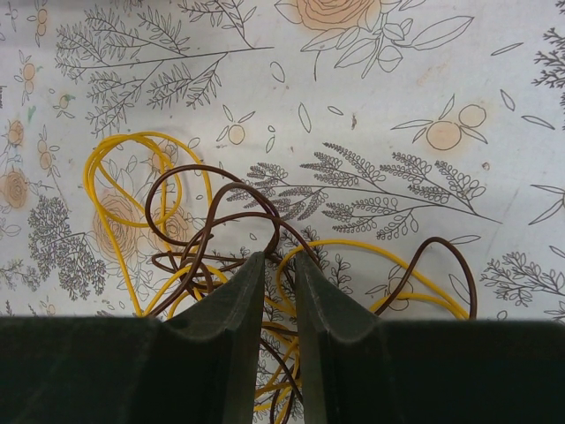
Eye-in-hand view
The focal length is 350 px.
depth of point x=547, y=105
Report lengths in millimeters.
~112 mm
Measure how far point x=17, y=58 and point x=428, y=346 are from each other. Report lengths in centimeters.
~30.7 cm
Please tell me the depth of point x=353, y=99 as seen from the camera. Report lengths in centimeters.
~13.9 cm
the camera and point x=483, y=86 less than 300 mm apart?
yep
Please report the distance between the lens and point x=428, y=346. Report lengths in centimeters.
~3.2 cm
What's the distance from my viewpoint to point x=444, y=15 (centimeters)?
~12.3 cm
